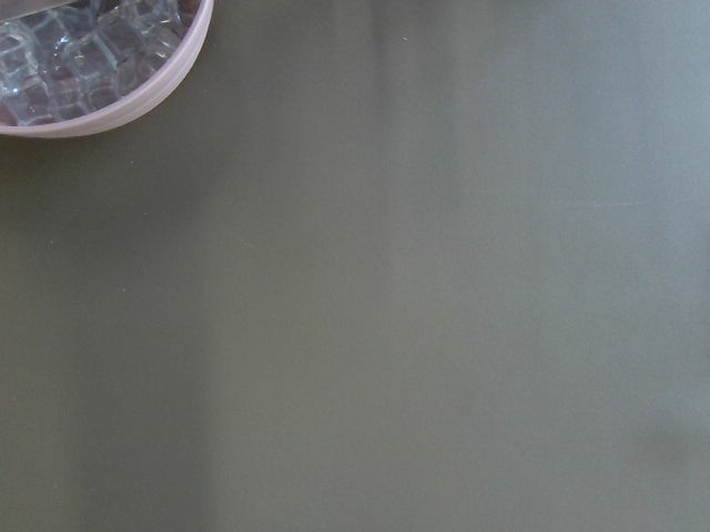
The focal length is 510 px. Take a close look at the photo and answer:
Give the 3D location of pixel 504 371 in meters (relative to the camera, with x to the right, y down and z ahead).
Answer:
(0.111, 0.081, 0.385)

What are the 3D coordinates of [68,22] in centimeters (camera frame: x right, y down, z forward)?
(-16.9, -14.2, 29.9)

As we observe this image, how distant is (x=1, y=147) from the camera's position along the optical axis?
13.66 inches

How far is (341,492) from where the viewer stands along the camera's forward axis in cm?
37.0

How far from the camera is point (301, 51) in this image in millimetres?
371

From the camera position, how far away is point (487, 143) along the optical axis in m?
0.386

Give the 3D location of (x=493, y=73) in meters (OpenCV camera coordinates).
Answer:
(0.103, -0.144, 0.387)

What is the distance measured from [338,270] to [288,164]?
0.085m

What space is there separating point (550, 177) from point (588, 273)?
79mm

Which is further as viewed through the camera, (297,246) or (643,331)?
(643,331)

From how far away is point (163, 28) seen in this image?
303mm

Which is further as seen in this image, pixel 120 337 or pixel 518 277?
pixel 518 277

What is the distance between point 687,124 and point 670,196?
0.195 ft

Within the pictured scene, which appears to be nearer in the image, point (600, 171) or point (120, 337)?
point (120, 337)

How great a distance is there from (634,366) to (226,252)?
0.321 m

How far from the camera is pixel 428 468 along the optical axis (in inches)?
14.87

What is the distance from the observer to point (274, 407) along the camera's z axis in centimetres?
36.6

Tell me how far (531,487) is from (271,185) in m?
0.297

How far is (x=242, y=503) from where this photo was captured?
1.189 ft

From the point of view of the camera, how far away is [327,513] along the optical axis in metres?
0.369

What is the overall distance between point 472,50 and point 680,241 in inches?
8.70
